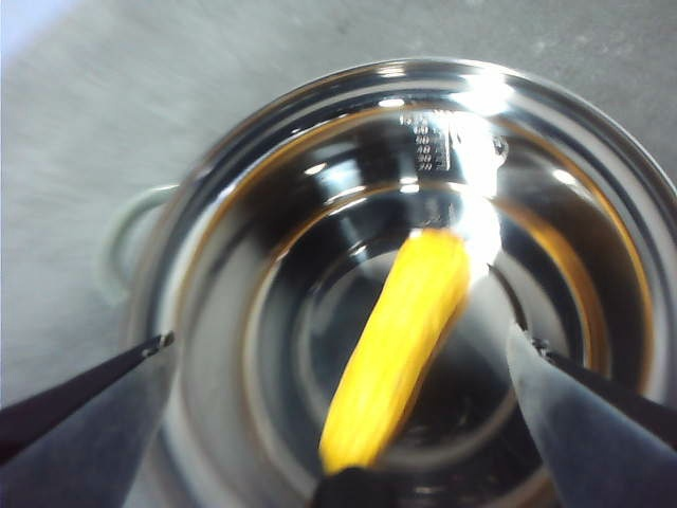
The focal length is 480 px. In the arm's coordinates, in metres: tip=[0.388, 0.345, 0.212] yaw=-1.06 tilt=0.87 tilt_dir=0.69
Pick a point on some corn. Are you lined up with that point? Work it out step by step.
Corn: pixel (424, 291)
Spot straight below the gripper: (387, 406)
Gap right in the image ≈ 0.021 m
Gap up in the image ≈ 0.052 m
Image right, in the arm's axes = (cos(yaw), sin(yaw)) = (cos(-1.06), sin(-1.06)) = (0.489, -0.872)
Image up, in the arm's axes = (-sin(yaw), cos(yaw)) = (0.872, 0.489)
Move = gap right · image right + gap up · image up = 0.021 · (0.489, -0.872) + 0.052 · (0.872, 0.489) = (0.056, 0.007) m
Target = tip + move = (0.388, 0.345) + (0.056, 0.007) = (0.444, 0.352) m
Distance to move = √(0.056² + 0.007²) = 0.056 m
Lined up (within 0.02 m)? 0.056 ≥ 0.02, so no
